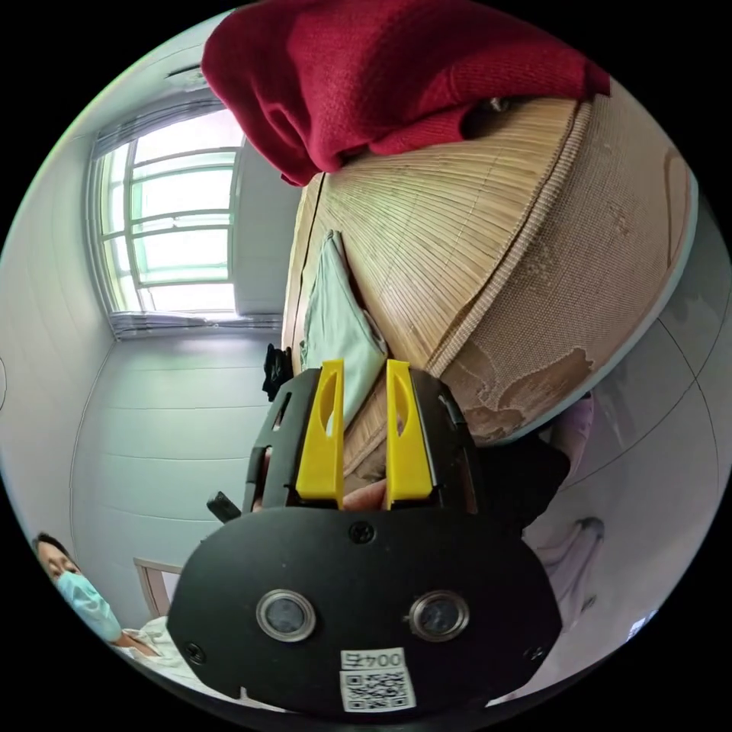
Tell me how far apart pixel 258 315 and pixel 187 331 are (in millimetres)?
1156

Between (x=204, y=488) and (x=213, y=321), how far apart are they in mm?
2357

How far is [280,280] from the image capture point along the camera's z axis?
263.8 cm

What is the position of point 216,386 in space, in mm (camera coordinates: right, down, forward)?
(-1929, 192, 2272)

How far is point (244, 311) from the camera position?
285.6 cm

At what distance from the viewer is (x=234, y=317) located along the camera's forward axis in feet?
9.43

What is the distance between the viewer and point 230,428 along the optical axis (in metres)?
2.04

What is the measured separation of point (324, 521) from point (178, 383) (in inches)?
119.80

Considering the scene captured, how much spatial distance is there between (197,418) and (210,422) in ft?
0.55

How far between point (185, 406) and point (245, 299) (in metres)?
1.68

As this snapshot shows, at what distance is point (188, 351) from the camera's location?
2326 millimetres

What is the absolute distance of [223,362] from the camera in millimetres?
2531

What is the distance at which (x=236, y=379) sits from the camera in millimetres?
2492

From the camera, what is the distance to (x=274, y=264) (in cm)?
240.1

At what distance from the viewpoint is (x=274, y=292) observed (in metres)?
2.75

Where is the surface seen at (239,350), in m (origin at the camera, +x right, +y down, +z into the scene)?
(-1.920, -0.304, 2.790)

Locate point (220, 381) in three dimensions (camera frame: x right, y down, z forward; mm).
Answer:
(-1909, 137, 2345)

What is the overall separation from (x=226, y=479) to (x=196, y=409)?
0.90 m
